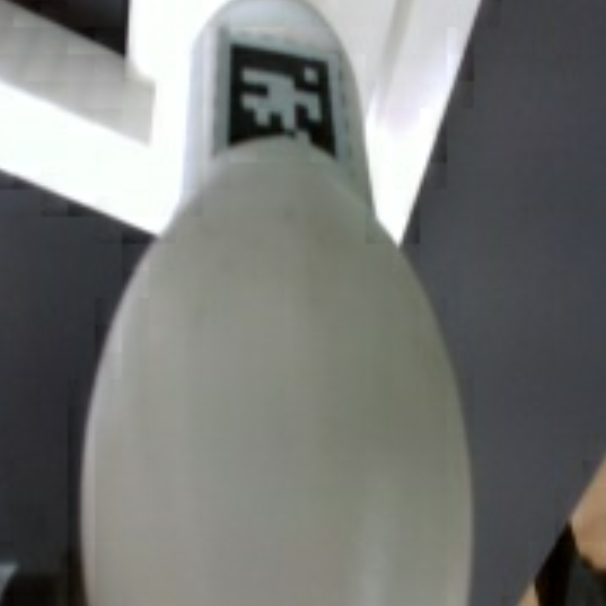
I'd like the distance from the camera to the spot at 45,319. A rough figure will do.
approx. 25 centimeters
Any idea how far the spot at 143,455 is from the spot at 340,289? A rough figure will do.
approx. 3 centimeters
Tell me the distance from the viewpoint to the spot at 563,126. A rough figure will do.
approx. 22 centimeters
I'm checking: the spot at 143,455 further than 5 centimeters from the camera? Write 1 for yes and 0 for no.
1
